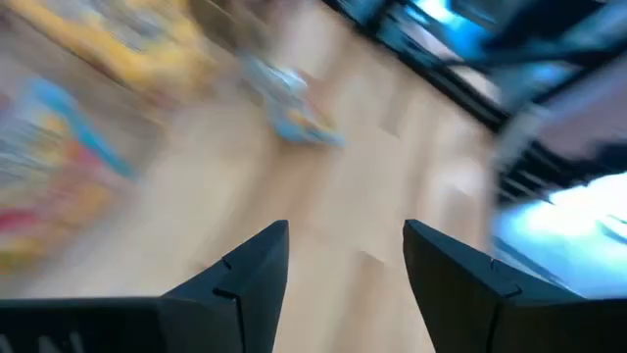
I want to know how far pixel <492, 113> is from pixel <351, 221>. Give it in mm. 515 millimetres.
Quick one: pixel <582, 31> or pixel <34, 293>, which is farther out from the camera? Pixel <582, 31>.
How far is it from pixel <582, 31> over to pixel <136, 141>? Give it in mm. 759 millimetres.
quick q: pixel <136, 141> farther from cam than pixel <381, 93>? Nope.
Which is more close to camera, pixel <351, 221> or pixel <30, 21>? Pixel <30, 21>.
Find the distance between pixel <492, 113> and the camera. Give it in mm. 739 millimetres.
